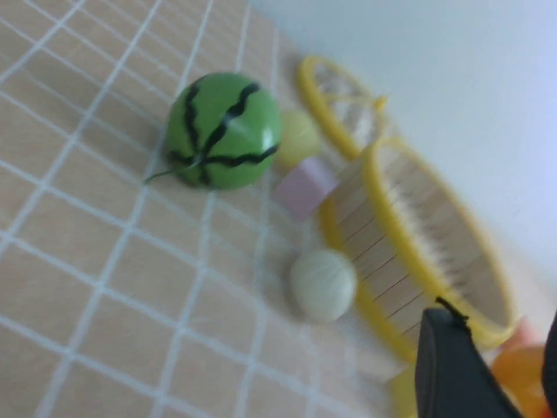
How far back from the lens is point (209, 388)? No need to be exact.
about 27 cm

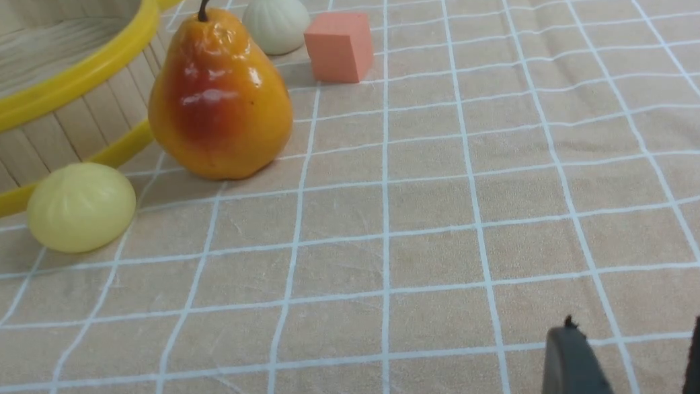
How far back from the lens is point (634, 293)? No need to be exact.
about 26 cm

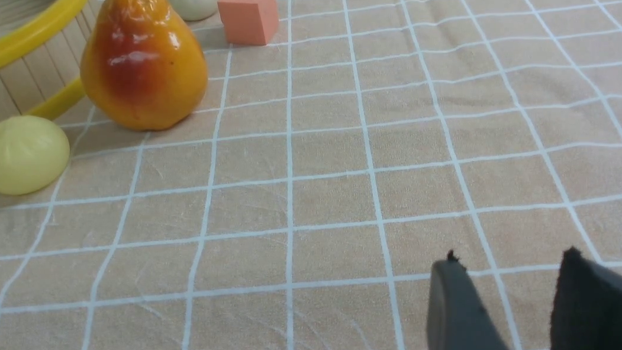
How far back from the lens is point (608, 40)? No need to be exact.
about 38 cm

